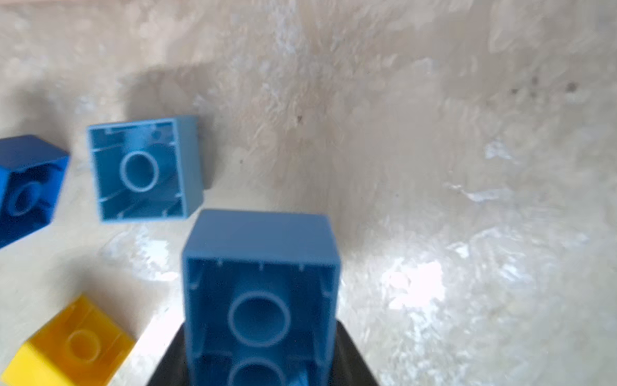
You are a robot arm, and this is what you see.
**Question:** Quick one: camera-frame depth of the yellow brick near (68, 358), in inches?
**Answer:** 4.9 in

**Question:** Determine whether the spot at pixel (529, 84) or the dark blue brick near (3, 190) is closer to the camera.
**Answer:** The dark blue brick near (3, 190)

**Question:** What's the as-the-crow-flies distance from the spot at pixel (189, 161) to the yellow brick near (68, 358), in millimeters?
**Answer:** 82 mm

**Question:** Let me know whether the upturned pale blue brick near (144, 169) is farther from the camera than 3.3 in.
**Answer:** Yes

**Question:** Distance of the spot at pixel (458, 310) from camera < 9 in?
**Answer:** Yes

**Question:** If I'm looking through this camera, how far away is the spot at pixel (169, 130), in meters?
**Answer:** 0.114 m

